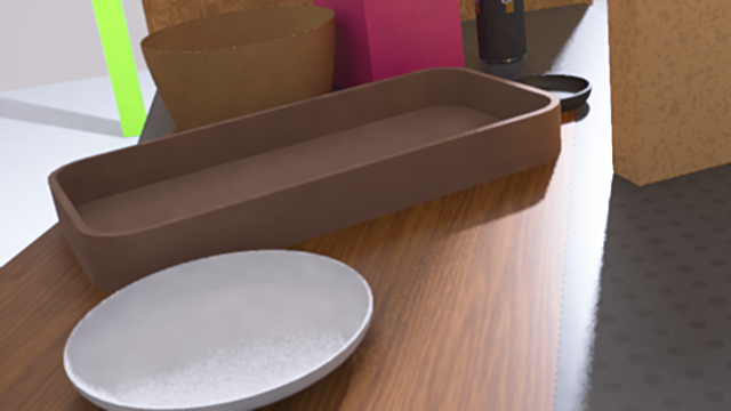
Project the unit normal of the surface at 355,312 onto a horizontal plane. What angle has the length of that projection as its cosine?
approx. 61°

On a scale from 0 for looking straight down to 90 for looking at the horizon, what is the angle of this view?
approx. 68°

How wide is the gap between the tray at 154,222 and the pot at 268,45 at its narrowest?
approx. 5.3 cm

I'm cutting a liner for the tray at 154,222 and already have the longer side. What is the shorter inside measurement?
approx. 18.0 cm

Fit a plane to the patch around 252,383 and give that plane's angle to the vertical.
approx. 90°

